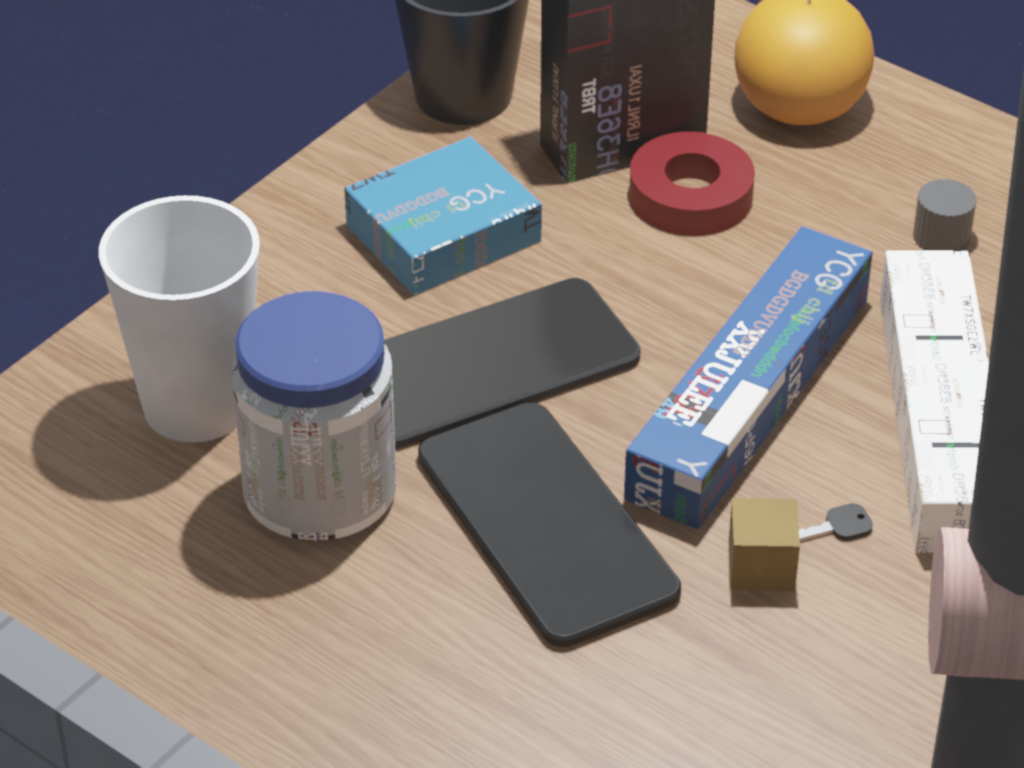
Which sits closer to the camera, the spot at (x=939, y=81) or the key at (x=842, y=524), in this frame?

the key at (x=842, y=524)

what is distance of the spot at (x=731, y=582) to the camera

approx. 4.3 ft

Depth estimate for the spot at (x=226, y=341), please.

approx. 4.4 ft

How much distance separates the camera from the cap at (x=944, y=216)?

approx. 4.9 ft

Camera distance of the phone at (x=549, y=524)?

approx. 4.4 ft

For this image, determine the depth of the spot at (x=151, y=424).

approx. 4.6 ft

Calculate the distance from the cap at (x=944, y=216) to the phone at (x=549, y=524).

approx. 1.0 ft

